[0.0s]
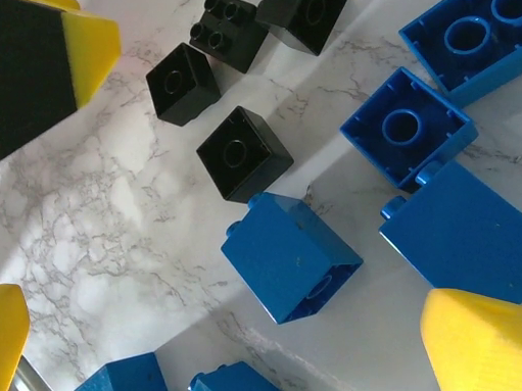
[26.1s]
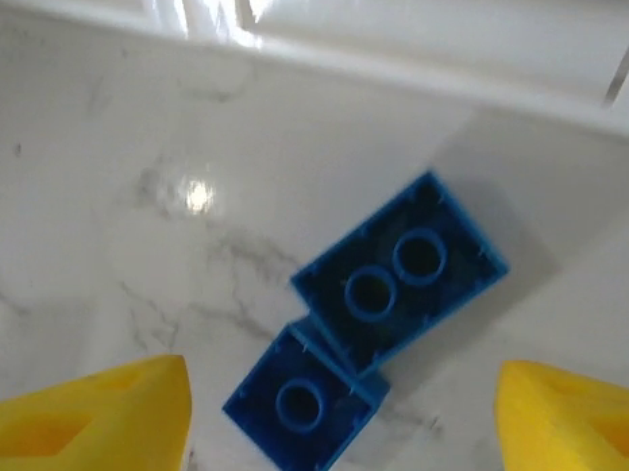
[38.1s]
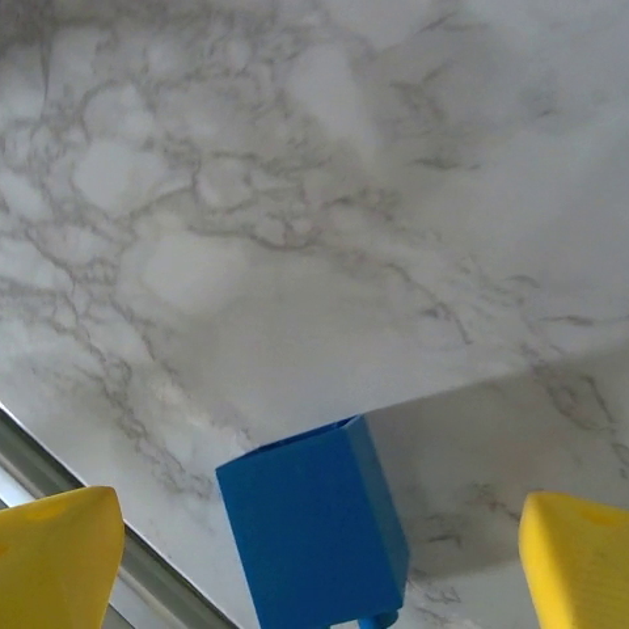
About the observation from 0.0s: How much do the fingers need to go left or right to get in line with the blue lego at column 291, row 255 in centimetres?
right 2.4 centimeters
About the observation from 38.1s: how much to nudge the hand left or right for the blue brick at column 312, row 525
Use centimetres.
left 0.2 centimeters
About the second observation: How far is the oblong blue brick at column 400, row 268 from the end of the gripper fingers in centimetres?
about 4.7 centimeters
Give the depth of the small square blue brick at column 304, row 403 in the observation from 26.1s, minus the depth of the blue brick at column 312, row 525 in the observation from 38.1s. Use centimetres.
3.6 centimeters
